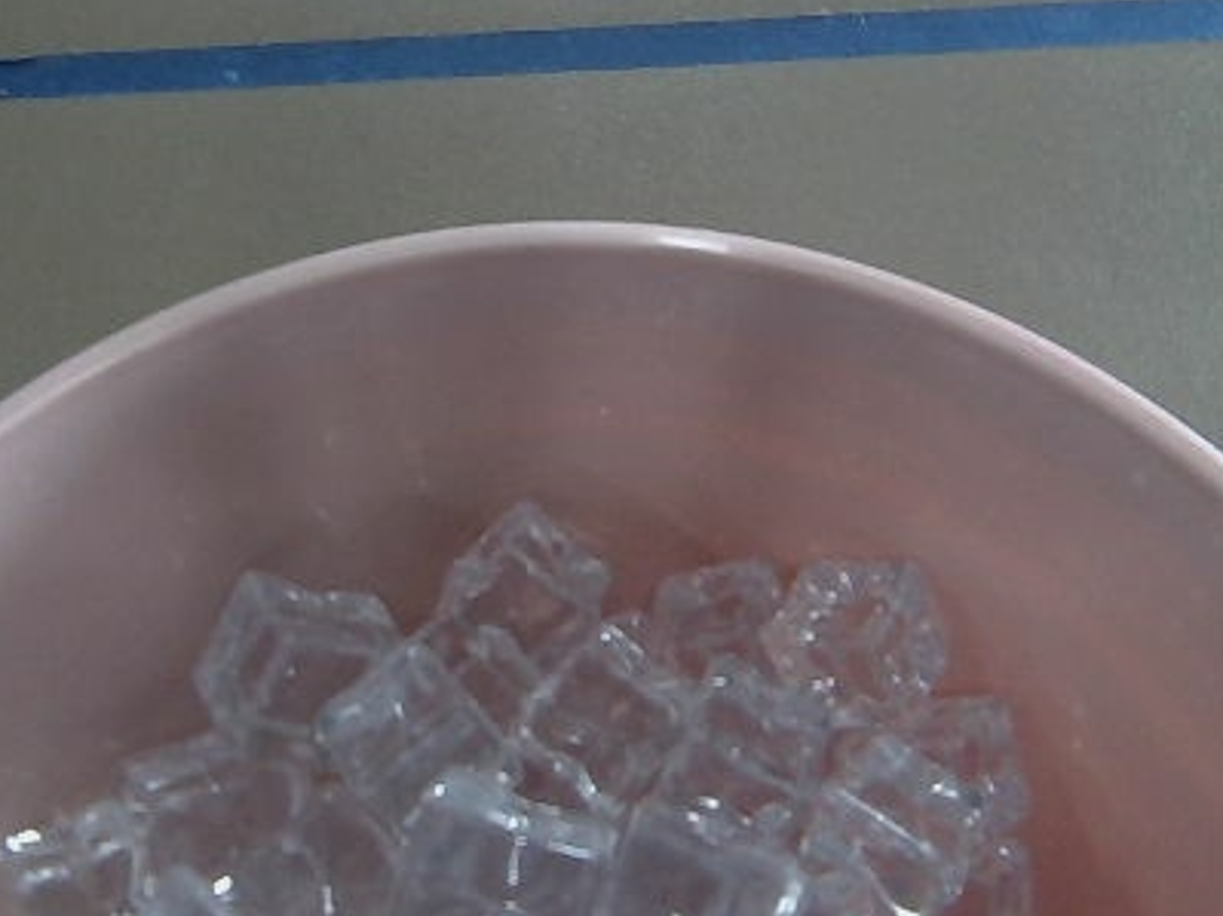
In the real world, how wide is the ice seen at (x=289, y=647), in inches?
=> 0.9 in
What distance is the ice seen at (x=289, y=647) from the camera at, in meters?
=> 0.205 m
